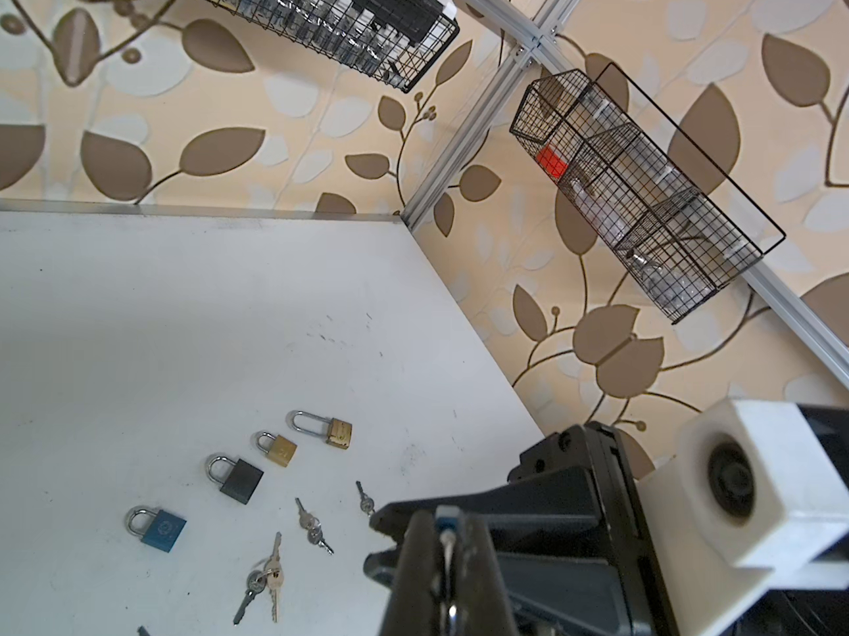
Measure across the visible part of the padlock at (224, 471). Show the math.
True size: about 5.4 cm
Edges: (206, 462), (255, 488)
Size in the image = sqrt((255 - 206)^2 + (488 - 462)^2) = 55 px
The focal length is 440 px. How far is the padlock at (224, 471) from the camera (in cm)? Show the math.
Depth = focal length * true size / size in the image = 440 * 5.4 / 55 = 43.2 cm
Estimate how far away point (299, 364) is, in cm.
56.1
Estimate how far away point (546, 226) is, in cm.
81.8
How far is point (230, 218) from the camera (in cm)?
64.4
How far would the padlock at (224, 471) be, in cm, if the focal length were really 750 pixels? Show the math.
Depth = focal length * true size / size in the image = 750 * 5.4 / 55 = 73.6 cm
